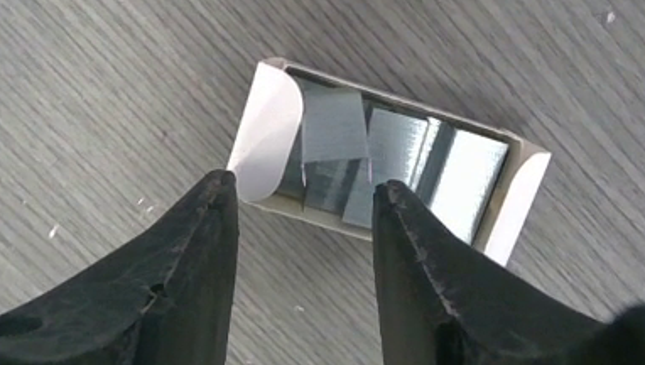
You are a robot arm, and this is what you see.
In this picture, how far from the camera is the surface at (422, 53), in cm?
Depth: 16.2cm.
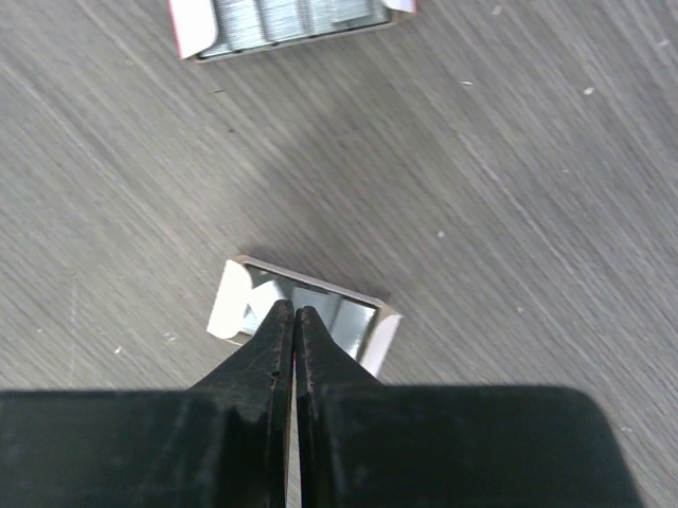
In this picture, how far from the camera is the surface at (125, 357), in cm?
Depth: 18.2cm.
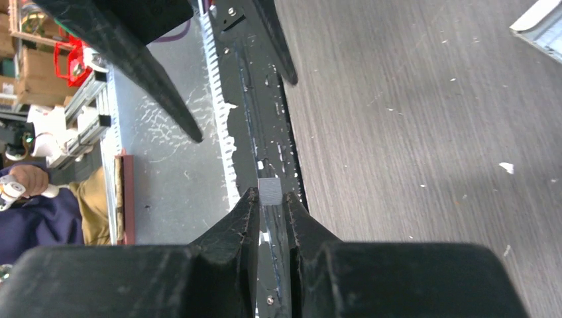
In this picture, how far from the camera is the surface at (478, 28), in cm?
Depth: 23.2cm.
